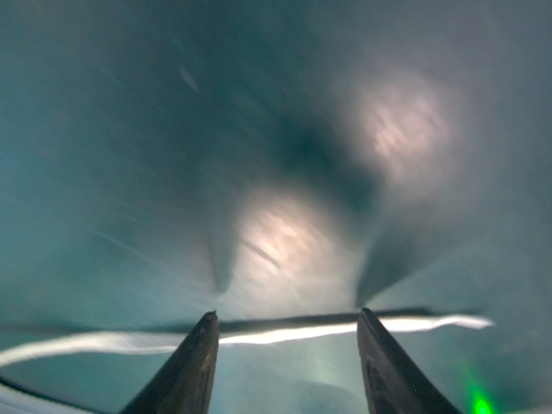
Question: distance from camera to the spot at pixel (477, 348)?
Answer: 109 mm or so.

Question: Which of the spot at pixel (152, 39) and the spot at pixel (284, 305) is at the front, depth-wise?
Answer: I'd say the spot at pixel (152, 39).

Question: What is the distance between the camera and the spot at pixel (337, 112)?
Answer: I'd say 60 mm.

Question: Which is further off, the spot at pixel (327, 136) or the spot at pixel (59, 320)?
Answer: Farther: the spot at pixel (59, 320)

Question: How much distance separates the camera from the spot at pixel (27, 108)?
Answer: Its depth is about 69 mm.

